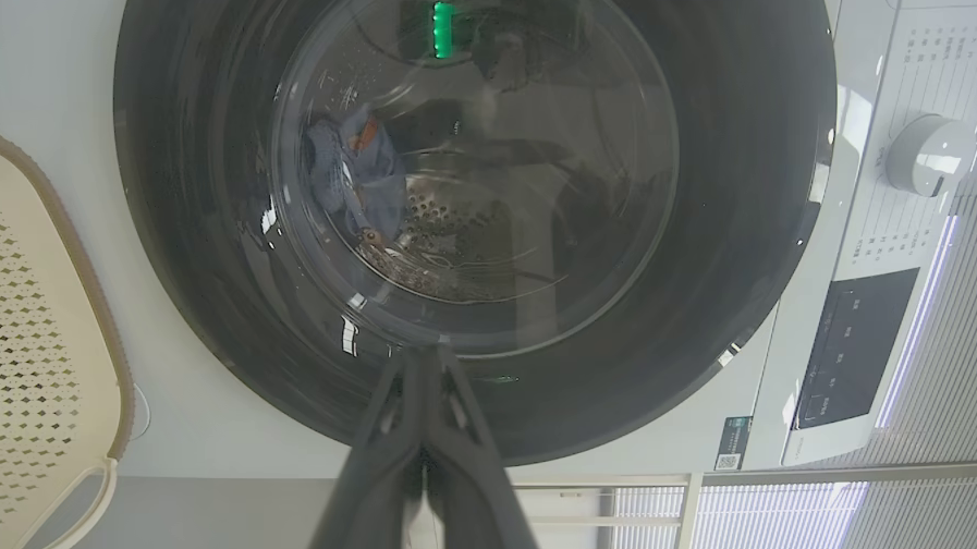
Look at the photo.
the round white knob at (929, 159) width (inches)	2.3
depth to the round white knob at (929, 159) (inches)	14.6
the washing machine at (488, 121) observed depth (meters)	0.397
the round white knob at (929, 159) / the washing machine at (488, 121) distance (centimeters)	32.2
